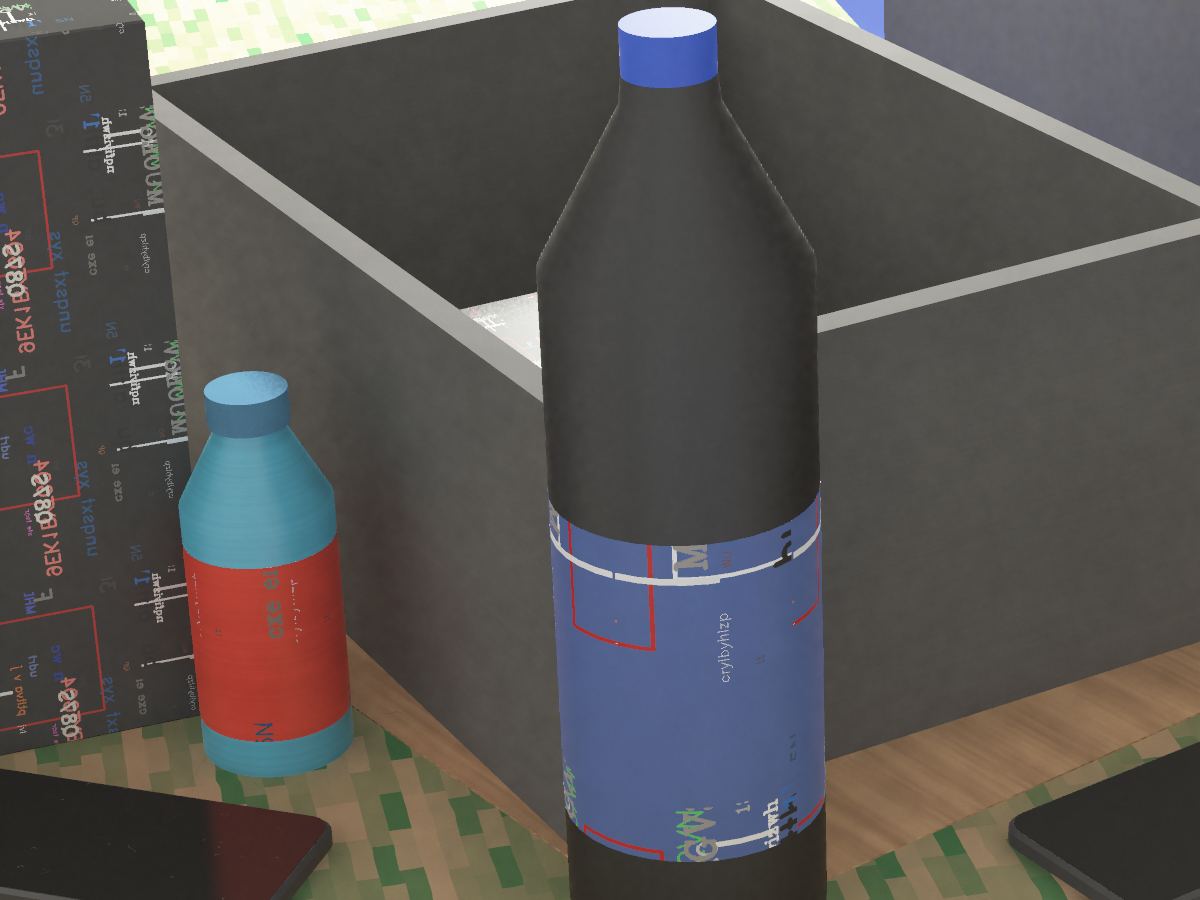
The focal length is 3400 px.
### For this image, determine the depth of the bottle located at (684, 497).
3.5 feet.

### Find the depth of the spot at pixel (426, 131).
5.0 feet.

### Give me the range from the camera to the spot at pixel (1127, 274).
4.0 feet.

